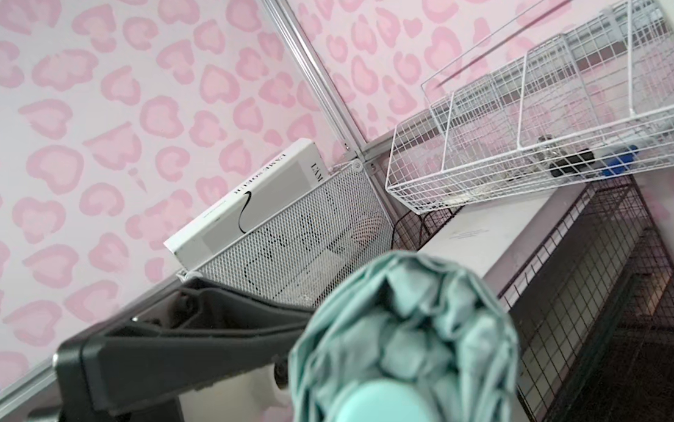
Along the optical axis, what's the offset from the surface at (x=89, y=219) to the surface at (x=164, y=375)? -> -0.551 m
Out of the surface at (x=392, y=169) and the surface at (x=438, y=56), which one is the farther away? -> the surface at (x=392, y=169)
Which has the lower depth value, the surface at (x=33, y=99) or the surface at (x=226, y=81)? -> the surface at (x=33, y=99)
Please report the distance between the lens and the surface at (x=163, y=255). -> 0.721 m
